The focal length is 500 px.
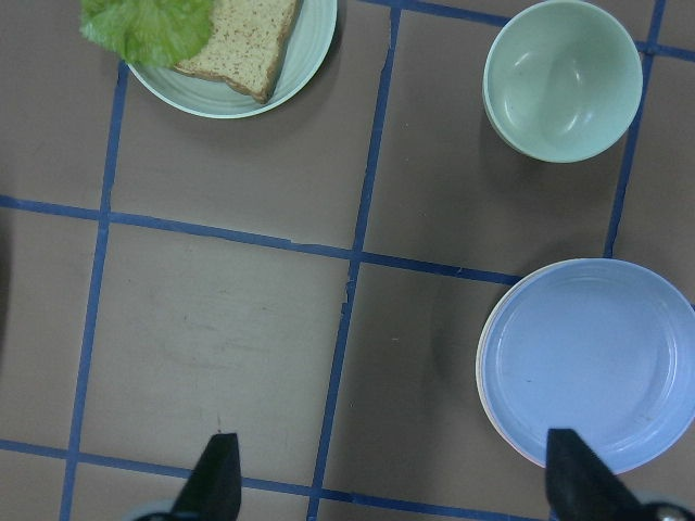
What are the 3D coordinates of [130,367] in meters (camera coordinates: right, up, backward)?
(-0.213, -0.102, -0.489)

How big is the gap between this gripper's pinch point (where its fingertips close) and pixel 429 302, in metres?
0.34

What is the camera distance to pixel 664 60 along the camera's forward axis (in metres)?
0.48

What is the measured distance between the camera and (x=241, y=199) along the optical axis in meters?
0.48

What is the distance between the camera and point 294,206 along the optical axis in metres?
0.48

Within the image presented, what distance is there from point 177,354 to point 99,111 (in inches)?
9.53

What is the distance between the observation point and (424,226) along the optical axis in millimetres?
487

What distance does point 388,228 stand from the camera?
48.7cm

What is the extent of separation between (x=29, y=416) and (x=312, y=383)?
27.8 cm

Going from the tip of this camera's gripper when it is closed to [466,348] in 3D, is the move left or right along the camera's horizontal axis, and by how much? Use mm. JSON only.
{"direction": "right", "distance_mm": 102}

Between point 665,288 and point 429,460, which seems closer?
point 665,288

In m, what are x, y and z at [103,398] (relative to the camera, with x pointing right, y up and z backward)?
(-0.241, -0.133, -0.491)

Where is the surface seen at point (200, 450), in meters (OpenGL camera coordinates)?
(-0.148, -0.186, -0.497)

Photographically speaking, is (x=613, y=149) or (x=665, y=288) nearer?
(x=665, y=288)

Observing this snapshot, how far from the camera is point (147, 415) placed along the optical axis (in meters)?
0.49

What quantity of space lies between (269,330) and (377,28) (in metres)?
0.30

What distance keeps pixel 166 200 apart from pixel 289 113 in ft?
0.47

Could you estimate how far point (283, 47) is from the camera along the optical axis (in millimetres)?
463

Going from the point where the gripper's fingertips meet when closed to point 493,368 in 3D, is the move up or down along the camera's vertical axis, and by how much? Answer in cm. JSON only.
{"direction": "down", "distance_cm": 4.4}

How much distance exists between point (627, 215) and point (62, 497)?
0.62 meters

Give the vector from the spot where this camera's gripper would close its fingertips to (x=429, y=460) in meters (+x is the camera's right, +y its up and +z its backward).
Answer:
(0.067, -0.141, -0.343)

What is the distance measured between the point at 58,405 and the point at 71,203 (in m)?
0.20

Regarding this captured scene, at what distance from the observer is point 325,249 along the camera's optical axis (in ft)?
1.60

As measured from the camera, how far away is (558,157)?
1.440ft
